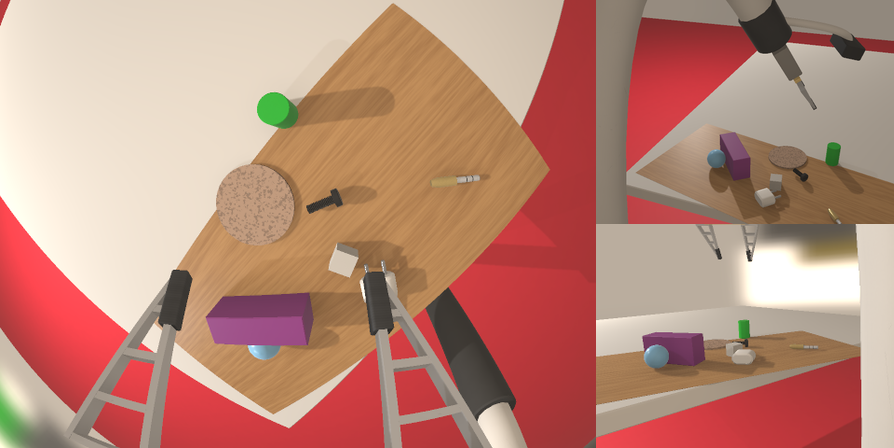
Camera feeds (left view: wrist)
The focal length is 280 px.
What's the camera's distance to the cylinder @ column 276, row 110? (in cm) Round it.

I'd estimate 24 cm.

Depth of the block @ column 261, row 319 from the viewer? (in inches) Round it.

Roughly 11 in.

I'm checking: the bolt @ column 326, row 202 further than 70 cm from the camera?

no

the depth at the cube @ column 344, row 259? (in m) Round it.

Roughly 0.29 m.

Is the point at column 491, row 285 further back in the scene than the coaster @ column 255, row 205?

yes

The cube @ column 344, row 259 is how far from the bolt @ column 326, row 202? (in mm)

About 62 mm, straight-line.

